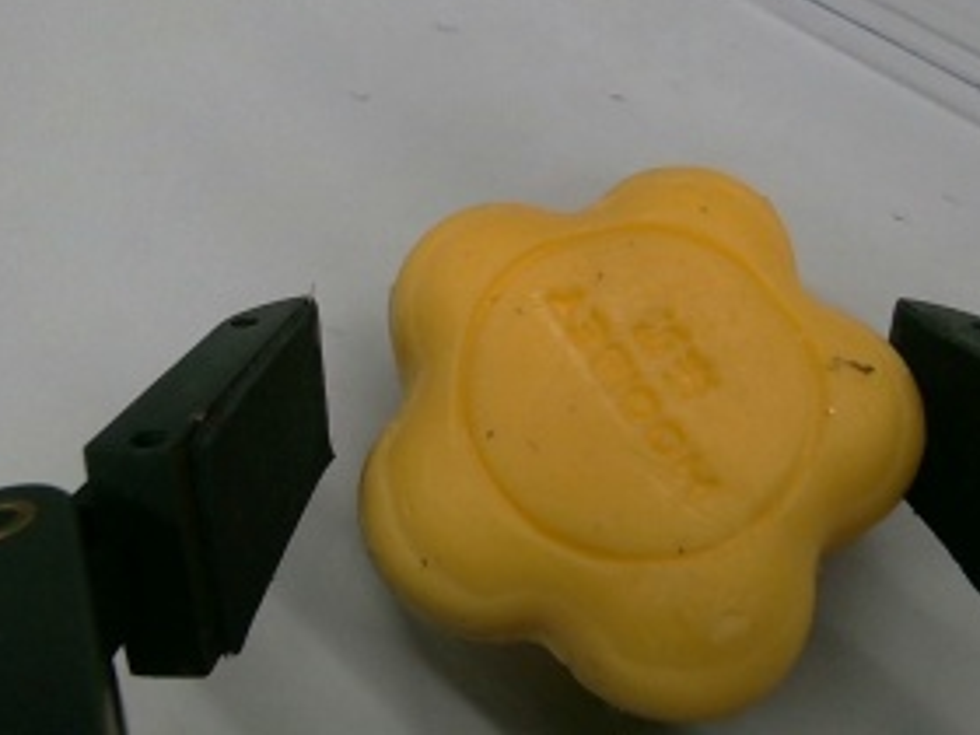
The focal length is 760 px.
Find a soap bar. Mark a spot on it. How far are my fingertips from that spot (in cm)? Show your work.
Where the fingertips would meet: at (594, 359), depth ≈ 11.2 cm
Soap bar: at (652, 435), depth ≈ 7.8 cm
Forward = object depth − fingertip depth = 7.8 − 11.2 = -3.4 cm
Right of the fingertips ≈ 0.3 cm
Down from the fingertips ≈ 0.6 cm
Distance = √(forward² + right² + down²) = √((-3.4)² + 0.3² + 0.6²) = 3.5 cm
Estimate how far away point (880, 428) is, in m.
0.081
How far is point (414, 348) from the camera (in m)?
0.088
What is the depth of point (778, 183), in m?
0.132
